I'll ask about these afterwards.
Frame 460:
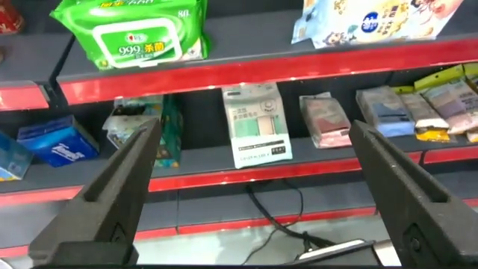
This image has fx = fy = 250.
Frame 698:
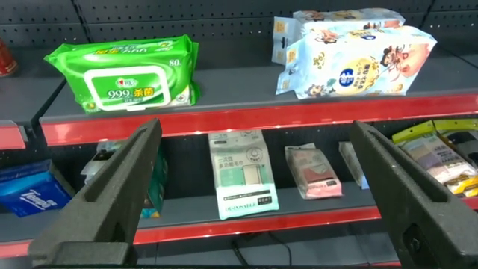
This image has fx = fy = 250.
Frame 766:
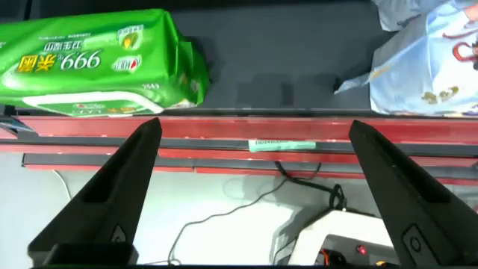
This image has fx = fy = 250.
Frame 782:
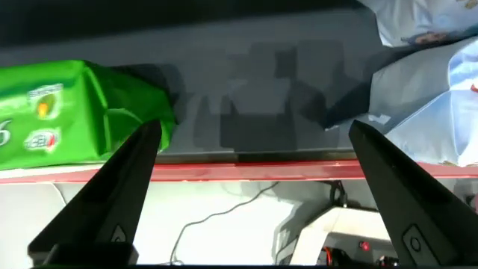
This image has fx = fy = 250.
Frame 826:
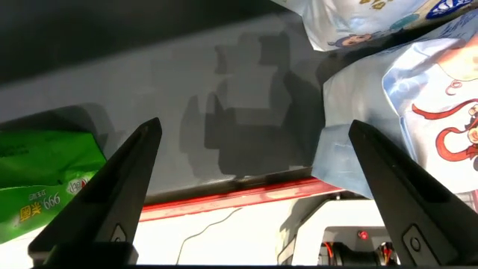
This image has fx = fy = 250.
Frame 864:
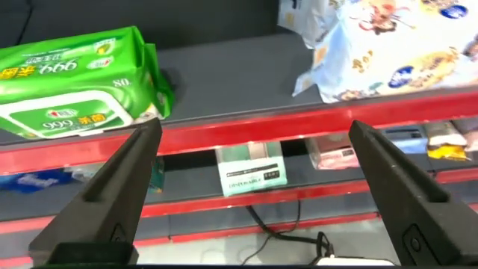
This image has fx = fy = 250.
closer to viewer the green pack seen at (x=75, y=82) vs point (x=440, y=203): point (x=440, y=203)
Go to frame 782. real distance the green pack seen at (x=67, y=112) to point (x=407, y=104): 20 cm
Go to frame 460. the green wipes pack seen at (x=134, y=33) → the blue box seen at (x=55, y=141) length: 49 cm
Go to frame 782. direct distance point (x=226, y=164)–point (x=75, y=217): 17 cm
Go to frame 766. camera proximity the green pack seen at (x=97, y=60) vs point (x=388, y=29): the green pack seen at (x=97, y=60)
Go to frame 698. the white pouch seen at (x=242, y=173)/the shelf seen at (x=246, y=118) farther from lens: the white pouch
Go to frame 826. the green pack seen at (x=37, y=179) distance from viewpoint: 16 cm
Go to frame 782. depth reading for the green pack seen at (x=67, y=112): 15 cm
